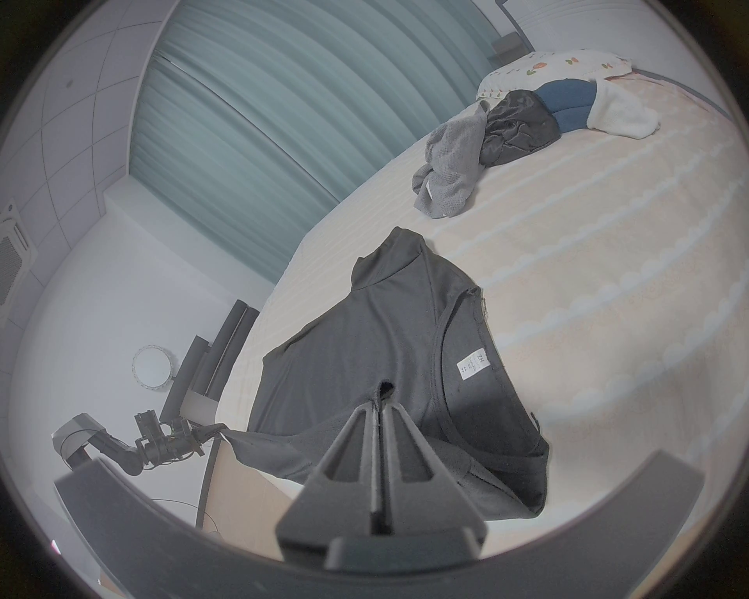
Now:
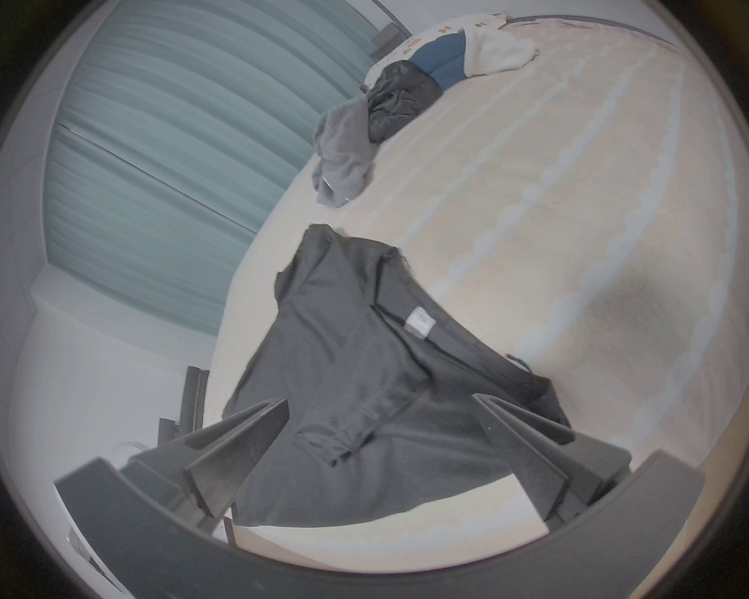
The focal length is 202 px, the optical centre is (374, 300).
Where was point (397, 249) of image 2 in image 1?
[480, 290]
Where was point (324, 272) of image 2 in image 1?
[406, 277]
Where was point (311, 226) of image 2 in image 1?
[405, 230]
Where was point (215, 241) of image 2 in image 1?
[298, 198]
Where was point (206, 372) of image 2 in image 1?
[254, 311]
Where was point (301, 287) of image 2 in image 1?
[380, 282]
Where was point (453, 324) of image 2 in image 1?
[503, 373]
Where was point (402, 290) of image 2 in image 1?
[472, 327]
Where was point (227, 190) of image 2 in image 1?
[322, 154]
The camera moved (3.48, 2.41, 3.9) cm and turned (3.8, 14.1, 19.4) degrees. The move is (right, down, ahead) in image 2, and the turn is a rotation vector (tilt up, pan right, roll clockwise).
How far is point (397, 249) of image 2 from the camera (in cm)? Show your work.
In image 1: (480, 290)
Lens distortion: too large to triangulate
Depth by eye ≈ 20.3 cm
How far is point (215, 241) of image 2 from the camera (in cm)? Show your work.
In image 1: (298, 198)
Lens distortion: too large to triangulate
Depth by eye ≈ 143.1 cm
